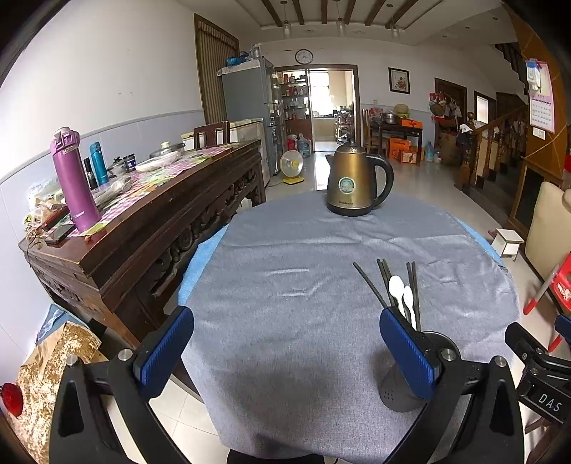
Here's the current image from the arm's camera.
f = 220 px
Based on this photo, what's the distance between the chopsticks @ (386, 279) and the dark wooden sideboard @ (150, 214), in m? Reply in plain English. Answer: As the crow flies, the chopsticks @ (386, 279) to the dark wooden sideboard @ (150, 214) is 0.494 m.
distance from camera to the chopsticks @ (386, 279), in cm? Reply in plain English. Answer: The chopsticks @ (386, 279) has a depth from the camera of 41.5 cm.
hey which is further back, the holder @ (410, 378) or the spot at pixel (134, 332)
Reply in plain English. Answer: Of the holder @ (410, 378) and the spot at pixel (134, 332), the more distant from the viewpoint is the spot at pixel (134, 332).
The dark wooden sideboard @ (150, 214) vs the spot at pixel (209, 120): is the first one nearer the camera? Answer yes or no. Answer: Yes
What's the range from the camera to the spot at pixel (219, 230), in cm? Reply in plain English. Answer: The camera sees the spot at pixel (219, 230) at a depth of 69.0 cm.
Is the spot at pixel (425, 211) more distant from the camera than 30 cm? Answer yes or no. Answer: Yes
